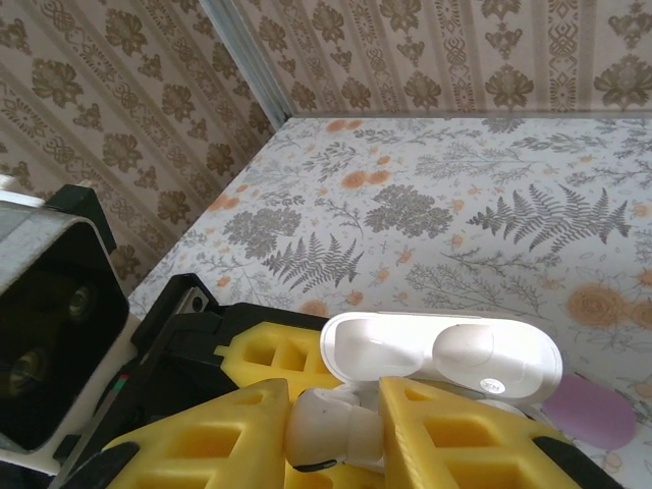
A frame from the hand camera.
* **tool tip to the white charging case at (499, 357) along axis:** 7mm
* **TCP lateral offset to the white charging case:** right by 41mm
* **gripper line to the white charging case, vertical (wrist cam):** up by 5mm
